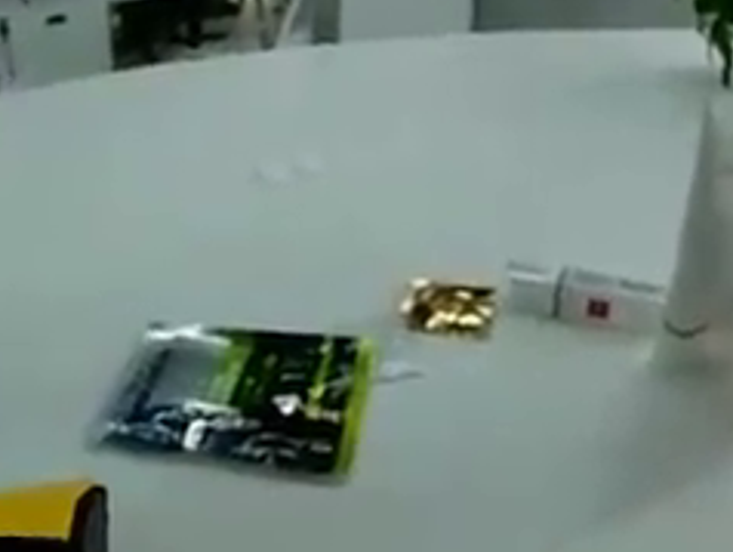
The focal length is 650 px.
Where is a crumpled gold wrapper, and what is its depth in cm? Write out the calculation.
Location: (448, 306)
Edges: (401, 304), (493, 311)
Size in the image = sqrt((493 - 401)^2 + (311 - 304)^2) = 92 px
Actual size: about 6.7 cm
Distance from the camera = focal length * actual size / size in the image = 650 * 6.7 / 92 = 47.3 cm
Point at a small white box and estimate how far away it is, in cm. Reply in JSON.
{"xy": [608, 300], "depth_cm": 44.5}
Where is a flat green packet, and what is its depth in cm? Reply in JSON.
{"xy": [241, 393], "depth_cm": 36.6}
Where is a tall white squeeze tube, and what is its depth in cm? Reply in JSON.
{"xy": [719, 226], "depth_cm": 36.1}
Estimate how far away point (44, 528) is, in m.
0.079
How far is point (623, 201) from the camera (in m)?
0.651
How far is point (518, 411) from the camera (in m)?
0.373
